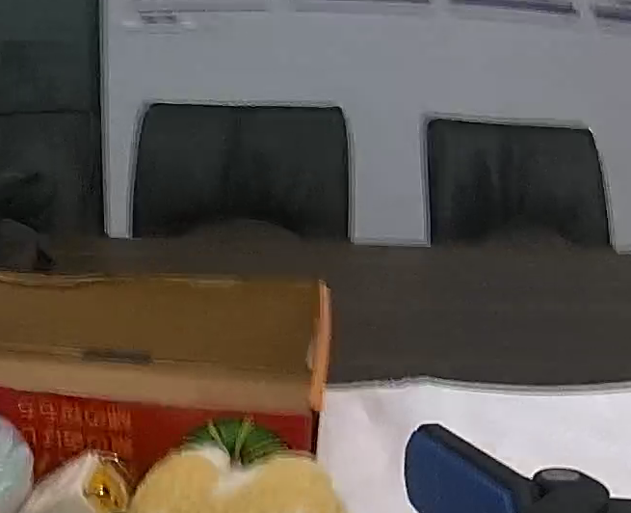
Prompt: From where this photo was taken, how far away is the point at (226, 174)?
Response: 1.541 metres.

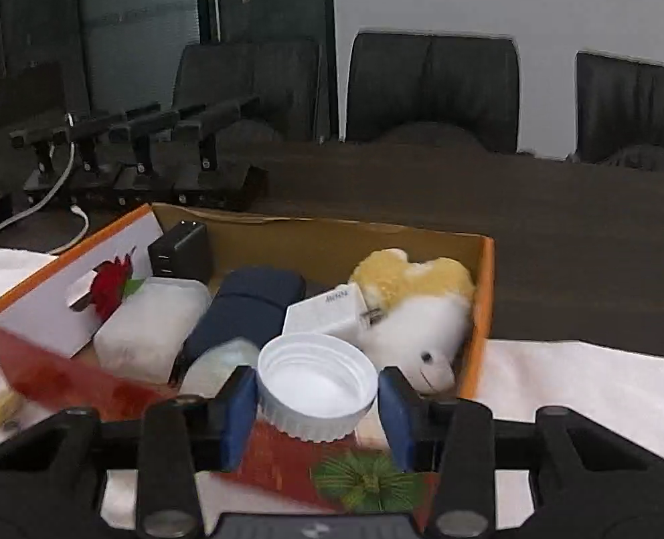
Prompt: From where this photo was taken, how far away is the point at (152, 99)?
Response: 3.282 metres.

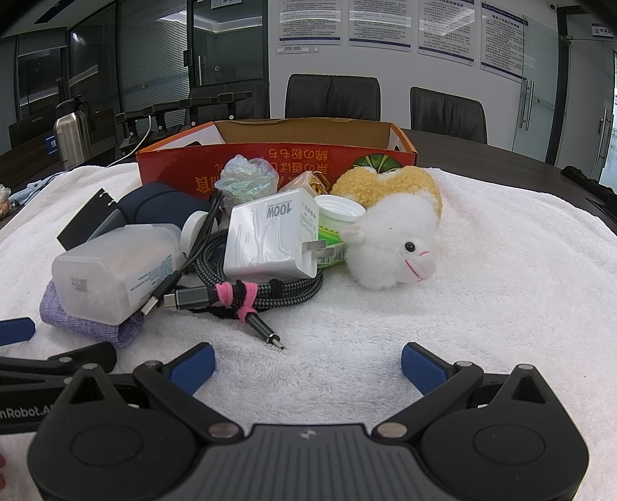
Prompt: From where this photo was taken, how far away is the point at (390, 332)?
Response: 0.165 metres.

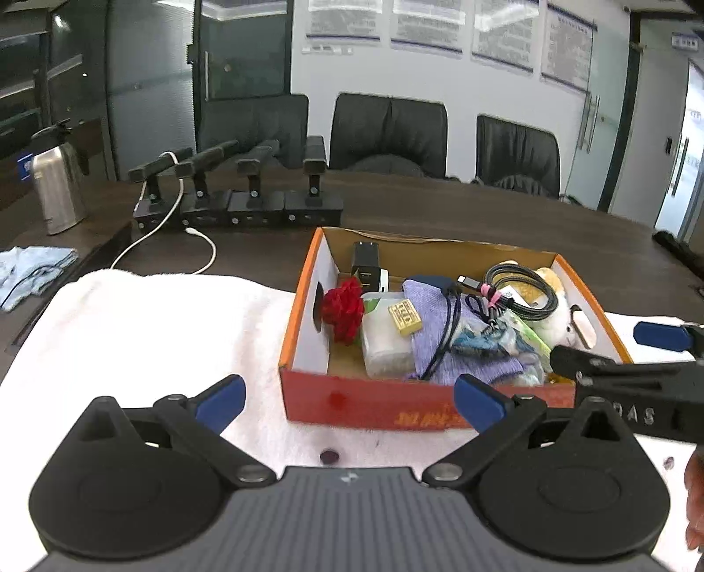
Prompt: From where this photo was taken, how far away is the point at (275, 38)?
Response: 2.070 metres.

